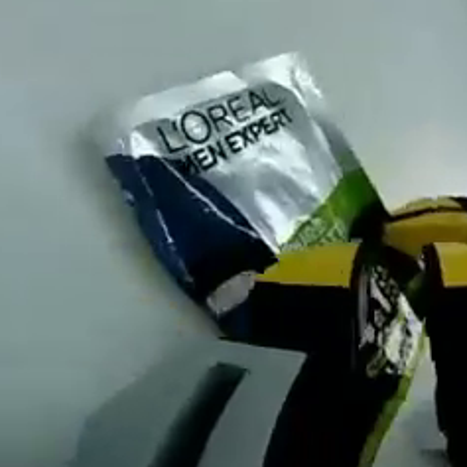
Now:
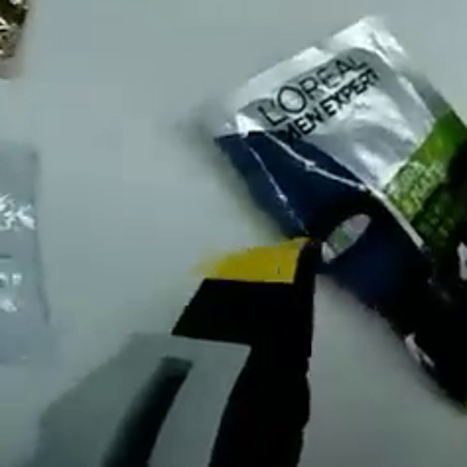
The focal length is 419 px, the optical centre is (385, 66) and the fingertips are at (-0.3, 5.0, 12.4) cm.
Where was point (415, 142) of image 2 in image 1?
[319, 197]
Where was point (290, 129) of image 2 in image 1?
[188, 160]
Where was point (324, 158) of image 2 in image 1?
[221, 200]
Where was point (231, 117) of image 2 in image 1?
[125, 134]
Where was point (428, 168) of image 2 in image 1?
[330, 228]
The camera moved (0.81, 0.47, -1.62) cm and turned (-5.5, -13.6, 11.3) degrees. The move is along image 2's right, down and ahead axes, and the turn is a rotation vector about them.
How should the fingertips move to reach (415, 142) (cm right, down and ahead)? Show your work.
Match in image 1: (319, 197)
Lens distortion: too large to triangulate
Depth by eye: about 18.6 cm
Right of the camera = (x - centre x) * depth / focal length = (415 - 385) * 18.6 / 419 = 1.3 cm
Down from the camera = (y - centre y) * depth / focal length = (142 - 66) * 18.6 / 419 = 3.4 cm
From the fingertips = (right, down, depth) - fingertips = (1.3, 3.4, 18.6) - (-0.3, 5.0, 12.4) = (1.6, -1.6, 6.2) cm
Between the fingers? no
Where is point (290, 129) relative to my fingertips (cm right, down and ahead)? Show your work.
Match in image 1: (188, 160)
Lens distortion: too large to triangulate
Depth by eye: about 15.2 cm
Right of the camera = (x - centre x) * depth / focal length = (290 - 385) * 15.2 / 419 = -3.4 cm
Down from the camera = (y - centre y) * depth / focal length = (129 - 66) * 15.2 / 419 = 2.3 cm
From the fingertips = (right, down, depth) - fingertips = (-3.4, 2.3, 15.2) - (-0.3, 5.0, 12.4) = (-3.1, -2.7, 2.8) cm
Between the fingers? no
